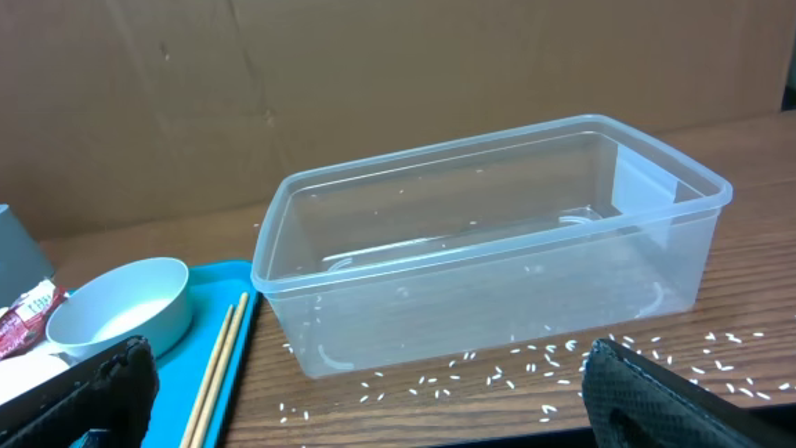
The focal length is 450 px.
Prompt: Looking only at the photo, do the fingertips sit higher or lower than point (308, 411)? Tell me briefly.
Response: The fingertips are higher in the photo.

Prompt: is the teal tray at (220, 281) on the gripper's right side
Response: No

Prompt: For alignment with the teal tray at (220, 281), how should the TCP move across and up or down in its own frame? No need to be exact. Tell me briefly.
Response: It's 16 centimeters left and 21 centimeters down.

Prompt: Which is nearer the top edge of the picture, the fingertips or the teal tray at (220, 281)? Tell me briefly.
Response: The teal tray at (220, 281) is nearer the top of the picture than the fingertips.

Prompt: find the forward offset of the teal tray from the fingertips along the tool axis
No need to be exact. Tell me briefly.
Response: The teal tray: 33 centimeters.

